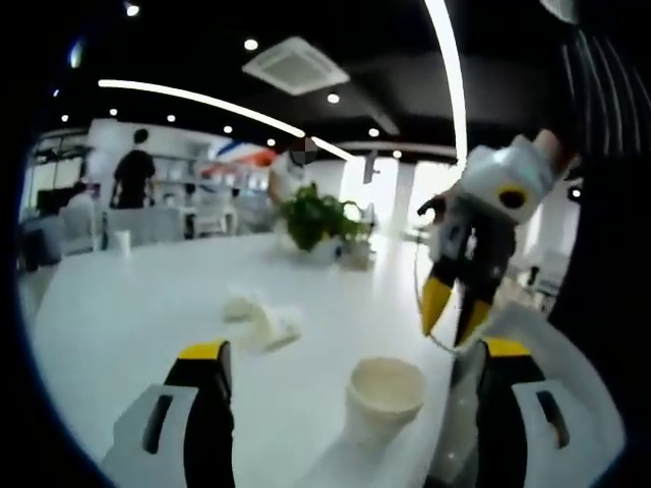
- What's the 3D distance the spot at pixel [525, 273] to the spot at pixel [514, 288]?
- Roughly 0.51 m.
- Order the spot at pixel [525, 273] and the spot at pixel [400, 87] by distance to the camera: which is closest?
- The spot at pixel [400, 87].
- Please determine how far apart the spot at pixel [369, 337] and the spot at pixel [229, 156] are.
- Roughly 5.51 m.
